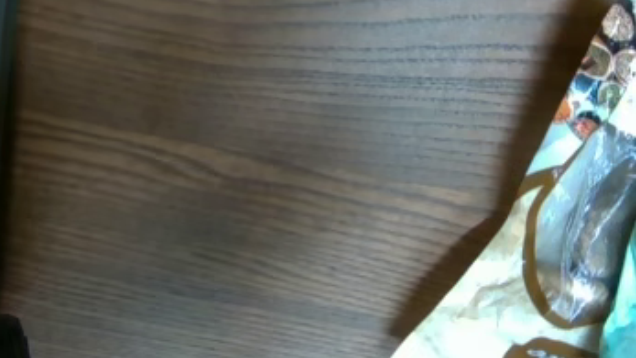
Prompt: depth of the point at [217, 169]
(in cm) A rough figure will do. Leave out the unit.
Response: 30

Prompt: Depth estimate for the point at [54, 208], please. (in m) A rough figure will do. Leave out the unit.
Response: 0.31

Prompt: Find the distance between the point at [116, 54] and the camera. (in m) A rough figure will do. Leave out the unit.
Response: 0.29

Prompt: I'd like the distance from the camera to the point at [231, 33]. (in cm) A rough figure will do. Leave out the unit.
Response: 29

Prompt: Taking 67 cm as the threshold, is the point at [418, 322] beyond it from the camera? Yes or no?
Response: no

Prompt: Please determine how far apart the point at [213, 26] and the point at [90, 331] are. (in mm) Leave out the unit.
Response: 172

